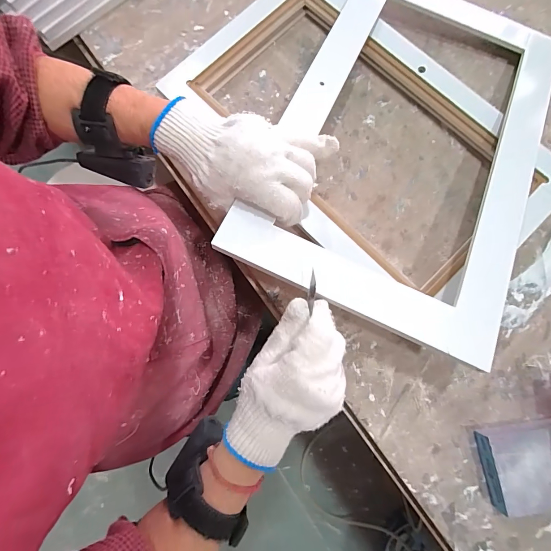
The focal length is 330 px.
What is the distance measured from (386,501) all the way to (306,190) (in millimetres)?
1136

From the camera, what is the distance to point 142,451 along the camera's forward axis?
345mm

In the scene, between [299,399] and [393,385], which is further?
[393,385]

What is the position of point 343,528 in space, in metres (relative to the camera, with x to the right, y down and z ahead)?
(0.212, 0.786, 1.070)

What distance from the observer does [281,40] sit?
42.9 cm

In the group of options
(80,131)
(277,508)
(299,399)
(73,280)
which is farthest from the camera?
(277,508)

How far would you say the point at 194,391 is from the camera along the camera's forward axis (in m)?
0.370

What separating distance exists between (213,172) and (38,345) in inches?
7.10

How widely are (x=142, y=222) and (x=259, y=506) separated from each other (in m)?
1.078

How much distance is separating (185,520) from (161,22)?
1.852 ft

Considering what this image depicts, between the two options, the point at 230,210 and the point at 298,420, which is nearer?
the point at 298,420

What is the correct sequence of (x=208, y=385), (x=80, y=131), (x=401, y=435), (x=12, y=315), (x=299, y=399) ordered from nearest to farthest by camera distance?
(x=12, y=315) < (x=299, y=399) < (x=80, y=131) < (x=401, y=435) < (x=208, y=385)

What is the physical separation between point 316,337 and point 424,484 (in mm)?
223

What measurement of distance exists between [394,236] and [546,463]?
0.258 meters

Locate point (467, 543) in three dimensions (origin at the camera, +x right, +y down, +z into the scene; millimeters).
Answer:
(187, 261, 338)

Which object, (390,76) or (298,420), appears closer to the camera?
(298,420)

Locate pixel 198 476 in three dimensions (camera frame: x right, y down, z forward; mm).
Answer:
(-63, 165, 280)

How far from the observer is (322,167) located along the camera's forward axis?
0.401m

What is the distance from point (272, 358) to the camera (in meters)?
0.270

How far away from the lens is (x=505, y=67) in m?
0.420

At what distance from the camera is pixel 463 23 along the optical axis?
16.08 inches

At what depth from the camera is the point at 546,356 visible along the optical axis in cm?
36.4

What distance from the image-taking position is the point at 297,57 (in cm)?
42.5
